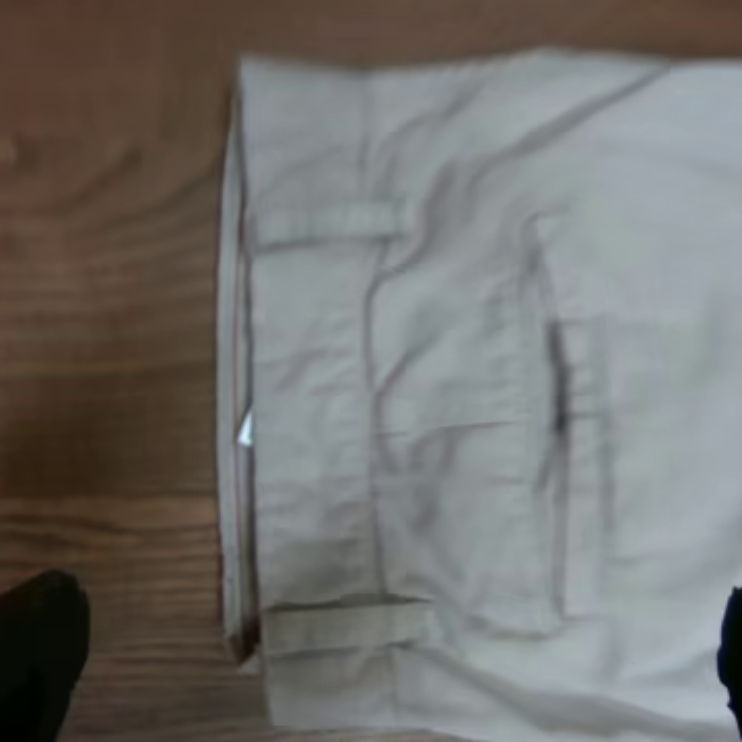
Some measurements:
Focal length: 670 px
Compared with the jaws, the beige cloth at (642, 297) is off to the right.
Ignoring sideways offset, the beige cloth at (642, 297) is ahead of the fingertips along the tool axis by 156 millimetres.
